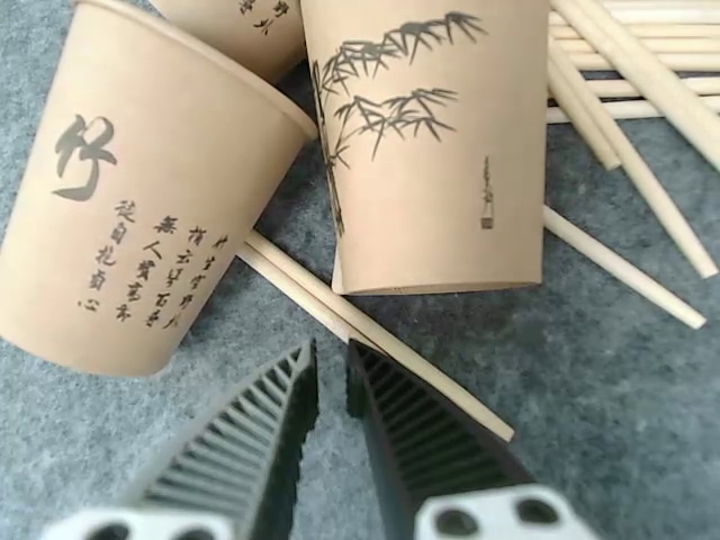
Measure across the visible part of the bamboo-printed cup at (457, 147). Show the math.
True size ≈ 5.7 cm
Opposite edges: (323, 147), (545, 147)
Apparent size = 545 - 323 = 222 px
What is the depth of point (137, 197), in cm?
12.4
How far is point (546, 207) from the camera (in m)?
0.164
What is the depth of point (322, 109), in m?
0.136
